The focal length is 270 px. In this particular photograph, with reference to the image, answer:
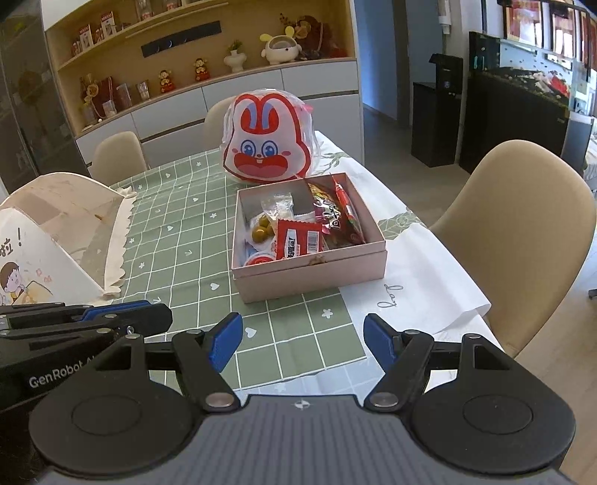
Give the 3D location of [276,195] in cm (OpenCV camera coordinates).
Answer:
(-4.5, -10.0, 48.5)

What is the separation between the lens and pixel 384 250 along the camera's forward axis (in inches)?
13.57

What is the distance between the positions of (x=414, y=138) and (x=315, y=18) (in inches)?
55.40

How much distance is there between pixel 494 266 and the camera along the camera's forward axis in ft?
1.907

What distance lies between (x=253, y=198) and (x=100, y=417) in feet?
1.524

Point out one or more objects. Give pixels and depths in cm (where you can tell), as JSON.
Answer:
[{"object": "snacks", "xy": [298, 235], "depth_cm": 36.6}, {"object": "table", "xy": [178, 238], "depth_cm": 50.5}, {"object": "rabbit-face bag", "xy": [267, 142], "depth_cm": 53.1}, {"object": "white paper bag", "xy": [37, 254]}, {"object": "wall shelf", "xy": [209, 47], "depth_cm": 124.9}, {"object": "open pink box", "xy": [310, 271], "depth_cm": 34.9}]

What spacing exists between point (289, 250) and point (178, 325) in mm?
191

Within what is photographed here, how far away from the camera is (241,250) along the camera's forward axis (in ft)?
1.325

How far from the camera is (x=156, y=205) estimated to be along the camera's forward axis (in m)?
0.623

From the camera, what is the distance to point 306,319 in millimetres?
343

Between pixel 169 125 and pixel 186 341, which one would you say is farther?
pixel 169 125

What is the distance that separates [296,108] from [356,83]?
1122 mm

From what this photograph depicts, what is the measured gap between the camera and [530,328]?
0.466 m

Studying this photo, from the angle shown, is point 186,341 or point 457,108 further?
point 457,108

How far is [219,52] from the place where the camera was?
4.197 feet

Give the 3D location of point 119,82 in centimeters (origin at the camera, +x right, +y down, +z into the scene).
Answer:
(-112.1, -104.6, 120.2)

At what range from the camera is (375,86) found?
2.974m

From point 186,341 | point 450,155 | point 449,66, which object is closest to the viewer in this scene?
point 186,341
